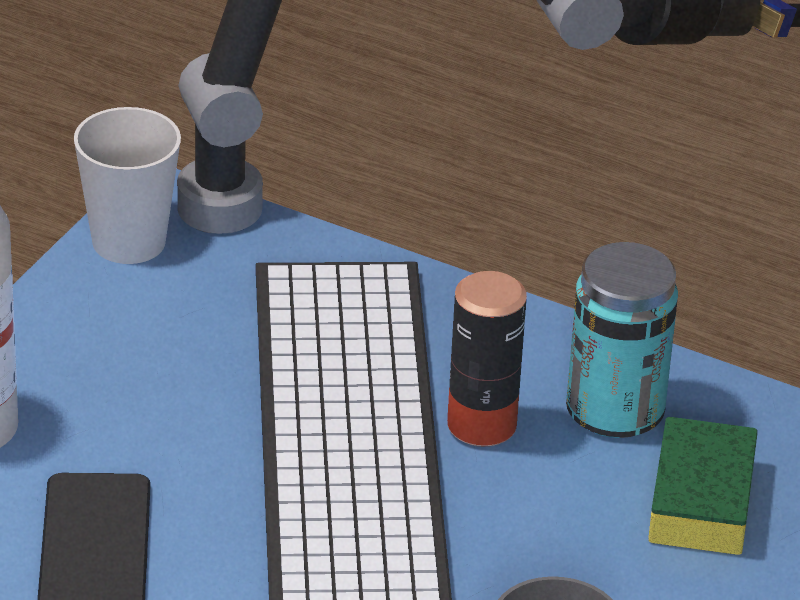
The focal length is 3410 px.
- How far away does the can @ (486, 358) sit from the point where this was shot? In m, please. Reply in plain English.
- Somewhere near 2.53 metres.
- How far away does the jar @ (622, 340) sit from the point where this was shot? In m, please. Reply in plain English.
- Somewhere near 2.53 metres.
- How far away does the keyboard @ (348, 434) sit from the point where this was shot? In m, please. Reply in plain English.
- Somewhere near 2.57 metres.
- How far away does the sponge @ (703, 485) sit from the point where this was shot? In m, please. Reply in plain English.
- Somewhere near 2.51 metres.
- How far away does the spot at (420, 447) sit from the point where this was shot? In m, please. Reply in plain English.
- Somewhere near 2.56 metres.
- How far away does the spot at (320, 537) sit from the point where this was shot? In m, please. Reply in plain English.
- Somewhere near 2.48 metres.
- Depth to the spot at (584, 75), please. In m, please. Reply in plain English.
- 4.42 metres from the camera.
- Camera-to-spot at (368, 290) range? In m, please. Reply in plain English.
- The spot at (368, 290) sits about 2.70 metres away.
